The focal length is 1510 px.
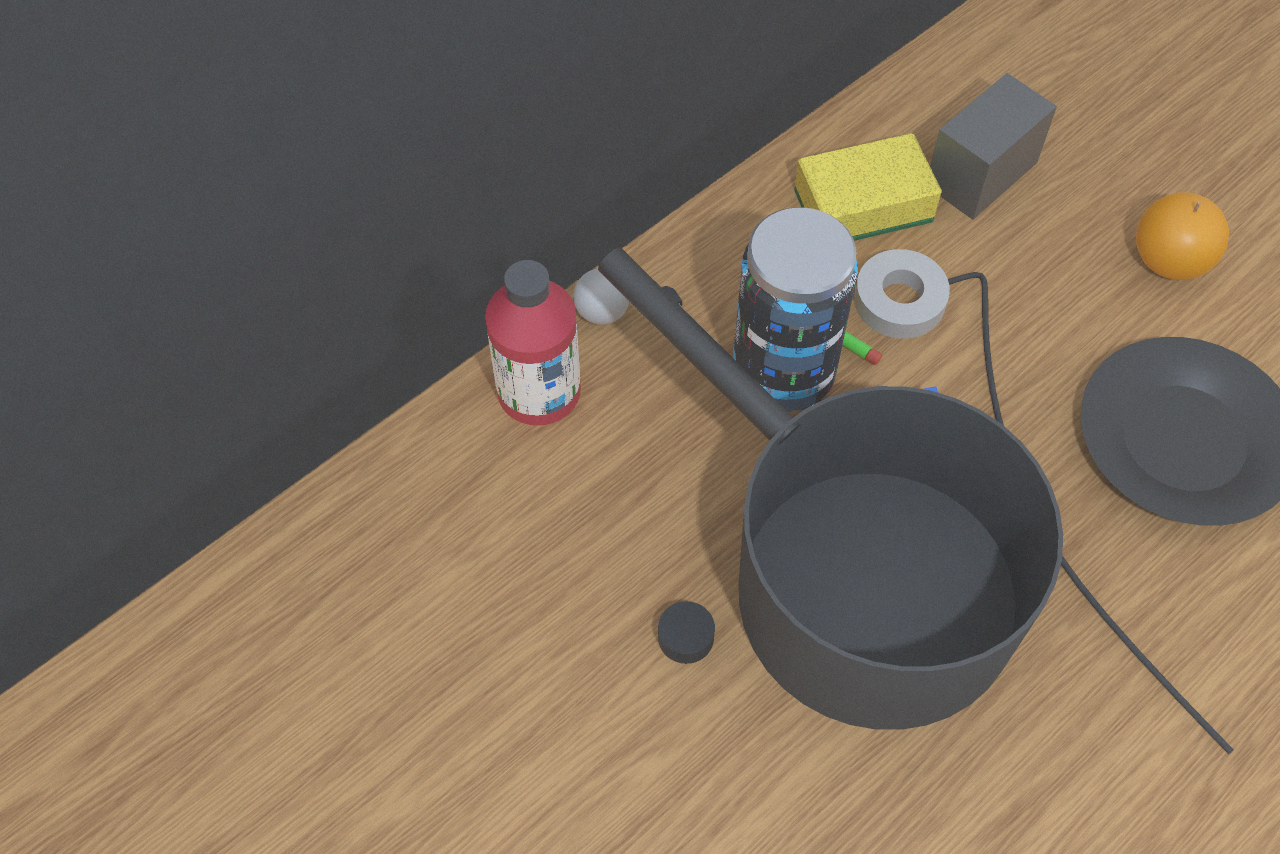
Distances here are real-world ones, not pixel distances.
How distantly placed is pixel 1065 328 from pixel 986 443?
0.201 meters

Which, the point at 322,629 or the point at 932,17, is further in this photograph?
the point at 932,17

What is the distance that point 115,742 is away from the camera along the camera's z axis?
3.276ft

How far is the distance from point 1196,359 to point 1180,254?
0.264ft

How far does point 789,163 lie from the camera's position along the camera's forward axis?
1244 millimetres

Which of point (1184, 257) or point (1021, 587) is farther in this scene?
point (1184, 257)

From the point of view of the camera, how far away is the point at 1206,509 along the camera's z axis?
3.511 feet

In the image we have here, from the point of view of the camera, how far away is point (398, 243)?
58.77 inches

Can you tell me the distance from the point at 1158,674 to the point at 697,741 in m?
0.314

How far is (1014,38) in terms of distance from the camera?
131.4cm

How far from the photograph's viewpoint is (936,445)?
3.427 ft

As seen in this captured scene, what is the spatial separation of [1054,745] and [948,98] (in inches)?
22.19

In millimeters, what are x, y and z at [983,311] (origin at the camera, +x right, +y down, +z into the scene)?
(265, -89, 1166)

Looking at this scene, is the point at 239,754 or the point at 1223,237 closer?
the point at 239,754

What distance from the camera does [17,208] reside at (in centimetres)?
112.4

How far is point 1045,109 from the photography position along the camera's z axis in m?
1.184

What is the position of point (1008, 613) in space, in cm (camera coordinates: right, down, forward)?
(25.3, 12.8, 104.0)
